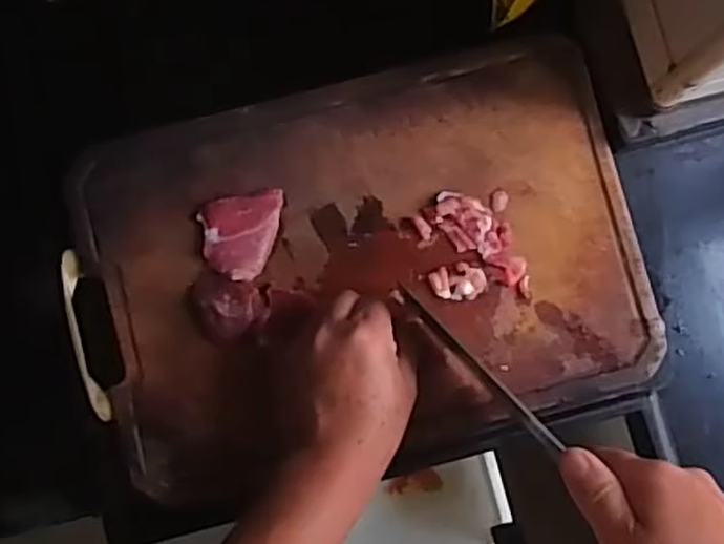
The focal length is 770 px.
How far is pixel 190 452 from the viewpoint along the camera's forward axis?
546mm

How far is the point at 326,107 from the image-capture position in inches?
22.35

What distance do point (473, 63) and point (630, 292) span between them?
0.21m

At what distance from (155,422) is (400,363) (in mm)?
187

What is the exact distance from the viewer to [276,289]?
55.8 cm

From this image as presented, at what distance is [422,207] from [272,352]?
0.15m

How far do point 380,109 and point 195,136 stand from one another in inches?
5.40

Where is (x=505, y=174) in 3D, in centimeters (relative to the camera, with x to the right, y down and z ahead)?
(10.6, -7.2, 57.2)

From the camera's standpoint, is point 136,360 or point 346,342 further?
point 136,360

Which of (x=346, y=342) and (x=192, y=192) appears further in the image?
(x=192, y=192)

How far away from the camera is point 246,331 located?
0.54m

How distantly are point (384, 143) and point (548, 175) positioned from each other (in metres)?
0.12

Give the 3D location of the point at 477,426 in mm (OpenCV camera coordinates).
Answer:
(84, 112, 555)

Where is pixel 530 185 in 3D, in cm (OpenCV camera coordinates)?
(12.5, -6.4, 57.1)

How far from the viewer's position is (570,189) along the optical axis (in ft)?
1.87

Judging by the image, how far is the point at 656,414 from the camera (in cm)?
57.7

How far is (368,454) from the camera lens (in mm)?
467

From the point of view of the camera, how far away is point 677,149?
1.952 ft

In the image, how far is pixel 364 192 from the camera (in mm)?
569

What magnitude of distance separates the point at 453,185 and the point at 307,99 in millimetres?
125
